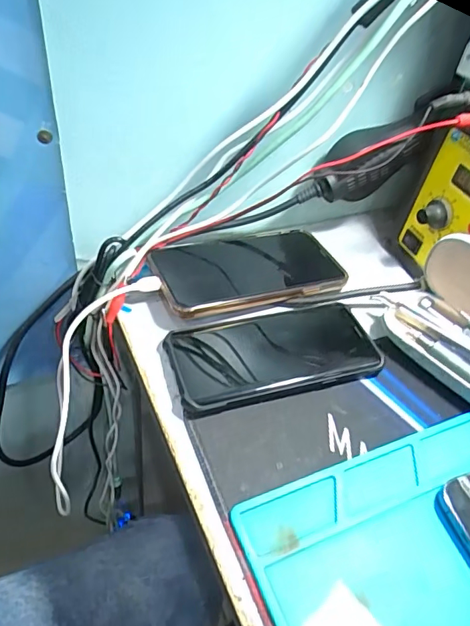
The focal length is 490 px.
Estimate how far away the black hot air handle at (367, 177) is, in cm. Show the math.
Opposite edges: (323, 198), (422, 112)
True size ≈ 11.5 cm
Size in pixels = √((422 − 323)² + (198 − 112)²) = 131 px
Depth = focal length × true size ÷ size in pixels = 490 × 11.5 ÷ 131 = 43.0 cm
